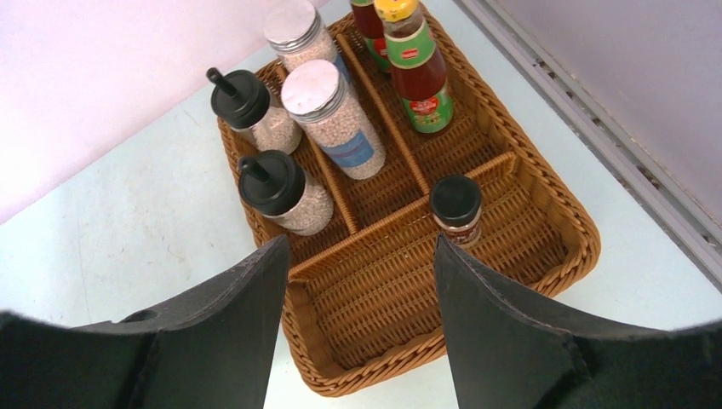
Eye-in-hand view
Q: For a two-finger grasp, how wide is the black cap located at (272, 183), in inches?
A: 2.6 inches
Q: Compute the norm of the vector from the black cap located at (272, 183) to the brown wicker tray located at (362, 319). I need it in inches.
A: 6.7 inches
